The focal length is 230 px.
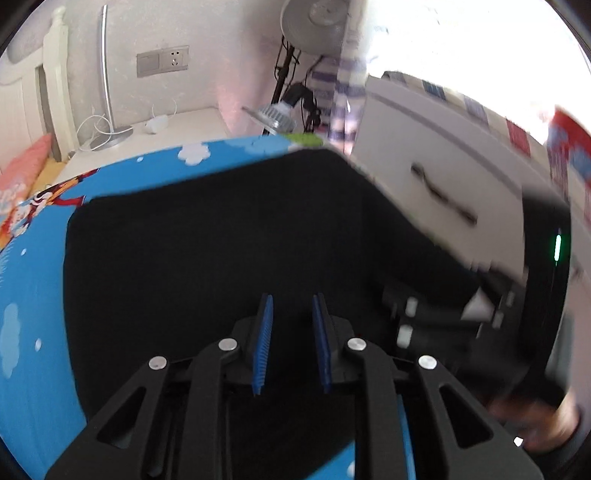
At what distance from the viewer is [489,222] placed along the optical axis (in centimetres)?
25.1

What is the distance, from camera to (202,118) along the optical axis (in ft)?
1.85

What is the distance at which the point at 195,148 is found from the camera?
0.35m

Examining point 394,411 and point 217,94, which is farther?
point 217,94

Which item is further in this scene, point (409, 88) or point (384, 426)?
point (409, 88)

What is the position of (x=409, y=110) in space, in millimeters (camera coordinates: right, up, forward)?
(196, 226, 325)

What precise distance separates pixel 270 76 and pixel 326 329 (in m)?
0.88

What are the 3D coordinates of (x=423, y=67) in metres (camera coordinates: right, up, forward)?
(0.241, 0.326, 0.301)

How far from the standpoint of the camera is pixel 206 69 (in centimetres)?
57.8

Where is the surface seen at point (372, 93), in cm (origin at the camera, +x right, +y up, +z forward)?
(15.3, 29.2, 38.3)

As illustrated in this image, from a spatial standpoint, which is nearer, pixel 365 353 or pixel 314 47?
pixel 365 353

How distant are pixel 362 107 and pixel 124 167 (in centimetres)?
49.6

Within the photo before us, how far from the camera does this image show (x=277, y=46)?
0.61 meters

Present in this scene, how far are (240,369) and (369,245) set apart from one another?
137 mm

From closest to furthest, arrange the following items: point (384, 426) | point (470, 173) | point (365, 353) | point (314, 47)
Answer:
point (384, 426) → point (365, 353) → point (470, 173) → point (314, 47)

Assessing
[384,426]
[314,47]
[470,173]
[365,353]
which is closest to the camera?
[384,426]

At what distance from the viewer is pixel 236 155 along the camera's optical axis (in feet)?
1.12

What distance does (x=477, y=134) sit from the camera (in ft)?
0.75

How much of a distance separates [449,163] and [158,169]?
1.461 feet

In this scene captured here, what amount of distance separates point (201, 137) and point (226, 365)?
521mm

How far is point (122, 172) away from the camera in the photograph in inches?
11.27

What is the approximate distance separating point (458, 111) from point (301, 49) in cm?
54.5

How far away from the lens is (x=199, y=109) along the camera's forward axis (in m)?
0.67
